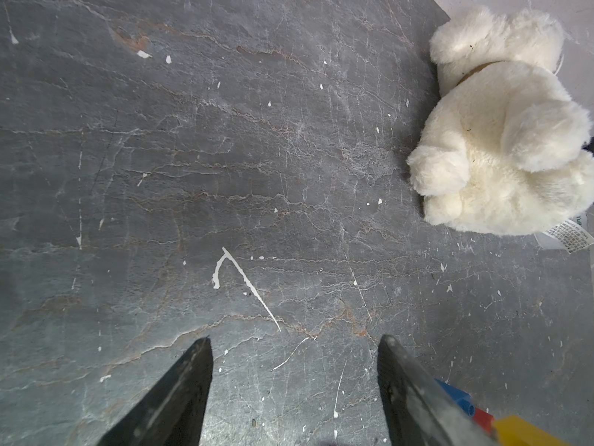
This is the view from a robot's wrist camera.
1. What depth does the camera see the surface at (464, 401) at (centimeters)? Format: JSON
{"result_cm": 21.9}
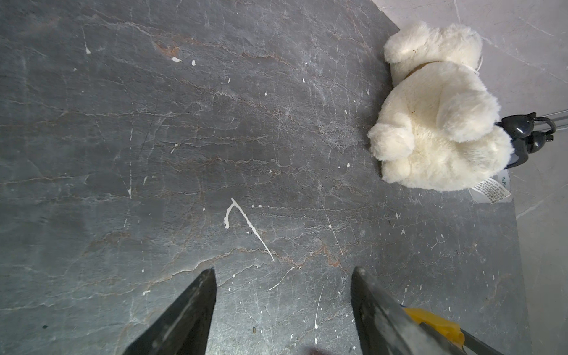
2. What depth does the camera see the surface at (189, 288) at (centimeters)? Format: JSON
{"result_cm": 7.8}
